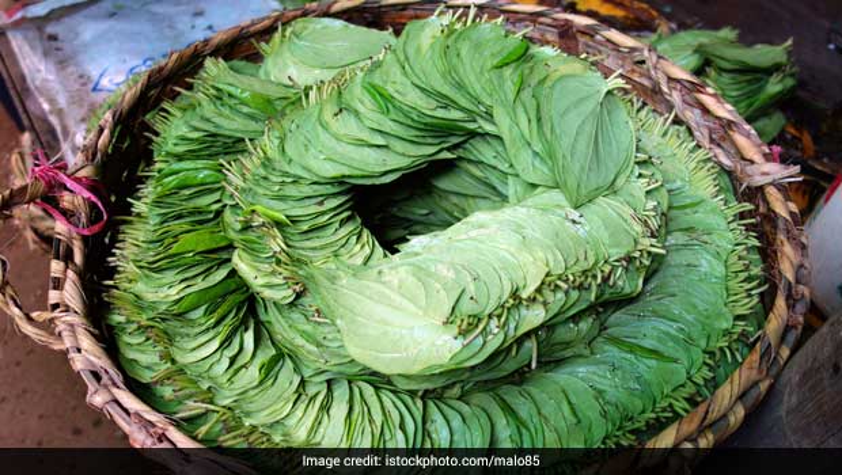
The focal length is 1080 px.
Q: What is the depth value of the pink string tied to basket @ (68, 186)?
a: 0.625 meters
b: 0.943 meters
A: b
